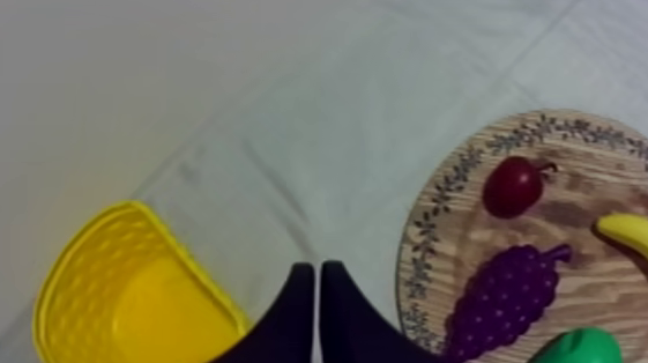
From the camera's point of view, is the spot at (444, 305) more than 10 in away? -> Yep.
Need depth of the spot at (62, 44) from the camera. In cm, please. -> Around 34.3 cm.
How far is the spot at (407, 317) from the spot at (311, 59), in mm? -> Around 322 mm.
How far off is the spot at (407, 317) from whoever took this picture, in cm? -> Around 38.7 cm.
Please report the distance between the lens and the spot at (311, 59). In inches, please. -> Around 21.0 in.
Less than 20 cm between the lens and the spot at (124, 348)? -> Nope.
